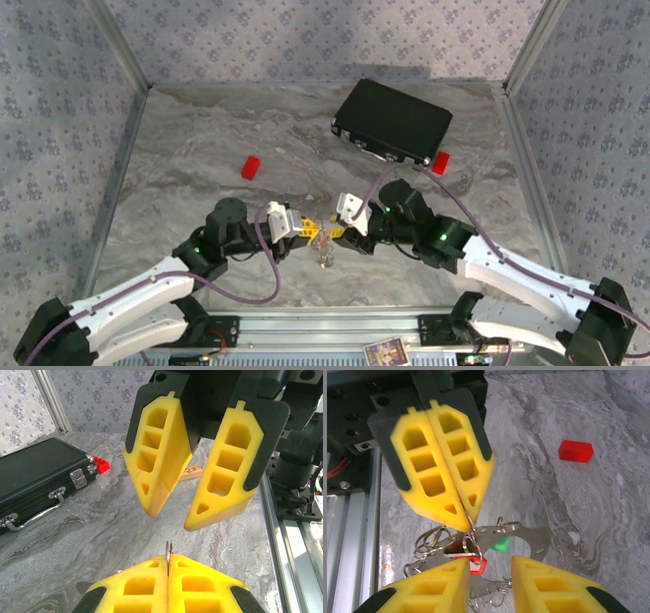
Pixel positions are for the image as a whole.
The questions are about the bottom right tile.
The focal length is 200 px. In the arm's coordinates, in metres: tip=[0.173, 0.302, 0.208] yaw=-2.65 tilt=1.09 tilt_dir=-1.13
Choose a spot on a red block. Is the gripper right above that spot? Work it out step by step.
Red block: at (575, 451)
Spot straight below the gripper: (475, 612)
Error right in the picture ≈ 0.188 m
Error up in the picture ≈ 0.269 m
Picture right, in the arm's axes = (cos(yaw), sin(yaw)) = (cos(-2.65), sin(-2.65)) = (-0.882, -0.472)
Picture up, in the arm's axes = (-sin(yaw), cos(yaw)) = (0.472, -0.882)
Move = error right * picture right + error up * picture up = 0.188 * (-0.882, -0.472) + 0.269 * (0.472, -0.882) = (-0.039, -0.326) m
Goal = tip + move = (0.173, 0.302) + (-0.039, -0.326) = (0.134, -0.024) m
Distance to move = sqrt((-0.039)^2 + (-0.326)^2) = 0.328 m
Lined up (within 0.02 m)? 0.328 >= 0.02, so no
